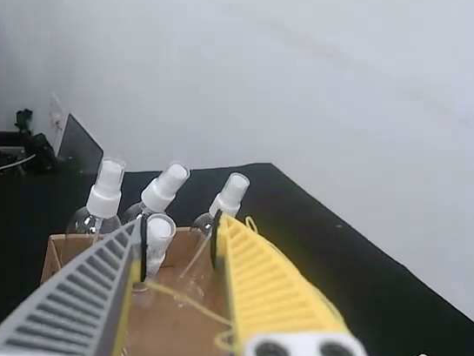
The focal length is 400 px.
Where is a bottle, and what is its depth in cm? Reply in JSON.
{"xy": [159, 192], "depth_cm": 30.5}
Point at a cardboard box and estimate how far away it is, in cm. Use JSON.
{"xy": [169, 345], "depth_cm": 34.2}
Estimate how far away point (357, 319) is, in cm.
45.1
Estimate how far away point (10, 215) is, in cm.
41.3
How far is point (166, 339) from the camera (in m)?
0.346
